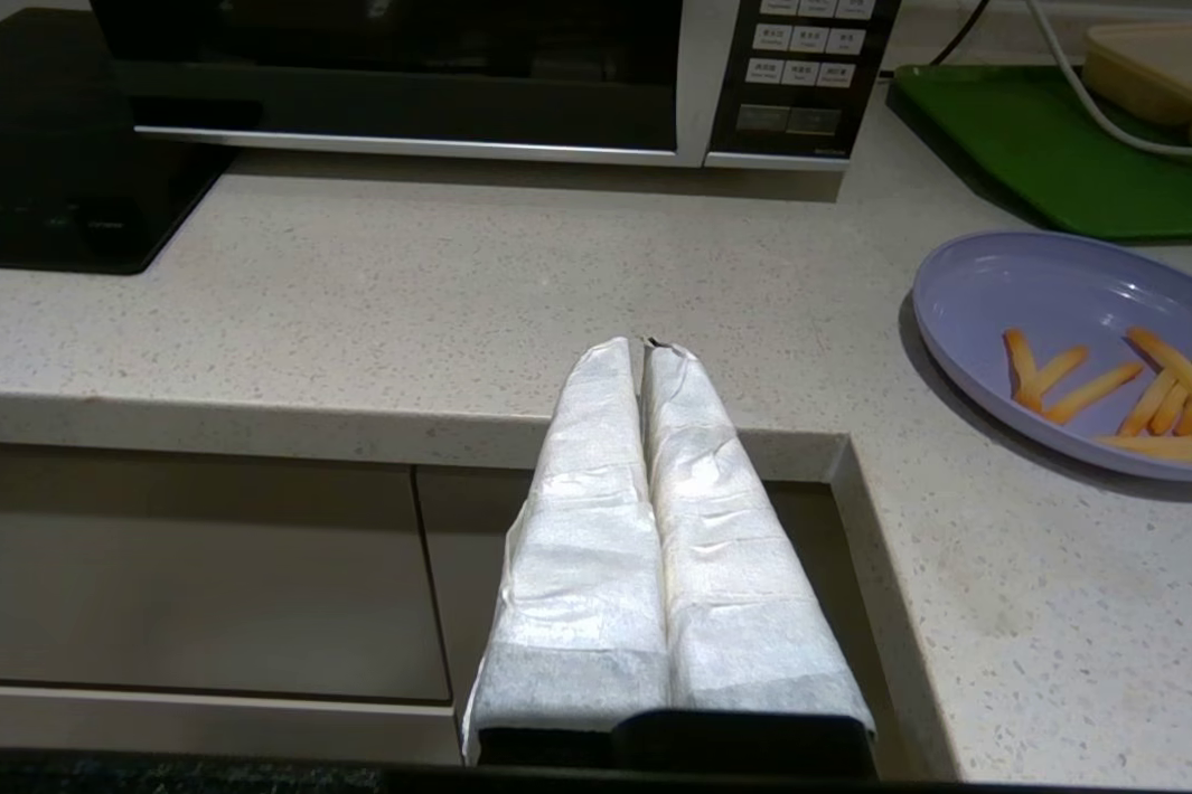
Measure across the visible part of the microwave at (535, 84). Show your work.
Actual size: about 46.9 cm
Edges: (121, 84), (872, 84)
Size in the image = 872 - 121 = 751 px
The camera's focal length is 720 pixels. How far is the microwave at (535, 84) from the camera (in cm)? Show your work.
Distance from the camera = focal length * actual size / size in the image = 720 * 46.9 / 751 = 45.0 cm
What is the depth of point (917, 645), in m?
0.272
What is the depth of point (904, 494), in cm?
32.3
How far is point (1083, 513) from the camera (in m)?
0.318
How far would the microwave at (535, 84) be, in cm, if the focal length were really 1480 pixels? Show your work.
Distance from the camera = focal length * actual size / size in the image = 1480 * 46.9 / 751 = 92.4 cm
